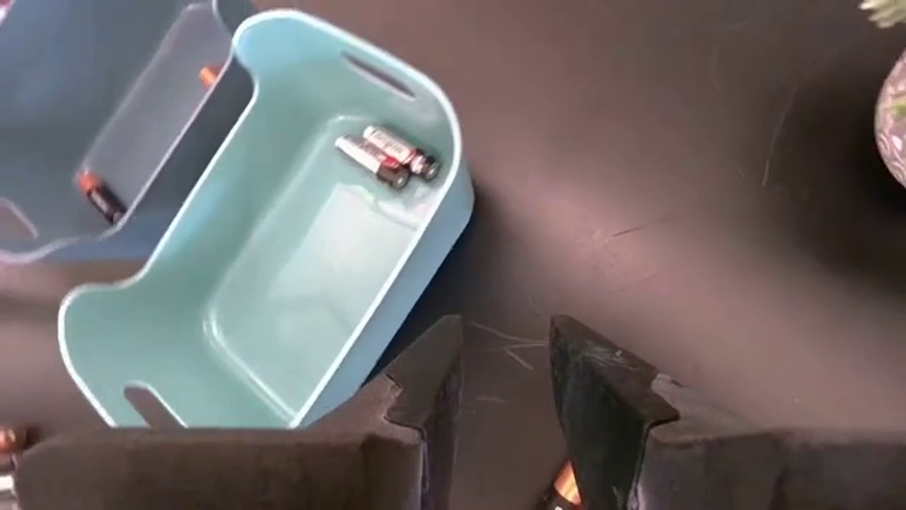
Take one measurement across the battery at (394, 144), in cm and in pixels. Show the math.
Real size ≈ 5.1 cm
Edge pixels: (368, 126), (436, 175)
Apparent size = √((436 − 368)² + (175 − 126)²) = 84 px
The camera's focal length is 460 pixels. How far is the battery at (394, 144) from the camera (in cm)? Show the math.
Distance = focal length × real size ÷ apparent size = 460 × 5.1 ÷ 84 = 27.9 cm
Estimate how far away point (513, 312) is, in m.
0.247
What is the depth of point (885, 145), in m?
0.190
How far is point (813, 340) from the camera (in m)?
0.206
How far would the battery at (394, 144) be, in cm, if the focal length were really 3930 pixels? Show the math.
Distance = focal length × real size ÷ apparent size = 3930 × 5.1 ÷ 84 = 238.6 cm
